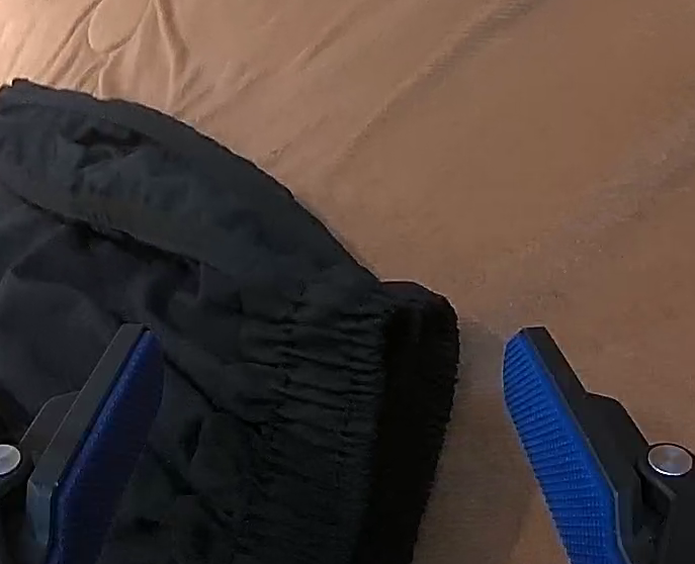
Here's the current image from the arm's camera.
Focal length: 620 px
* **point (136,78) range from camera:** 28 cm
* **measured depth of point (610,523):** 7 cm
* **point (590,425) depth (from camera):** 8 cm
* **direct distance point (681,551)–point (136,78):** 28 cm
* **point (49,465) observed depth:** 7 cm
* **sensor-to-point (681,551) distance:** 6 cm
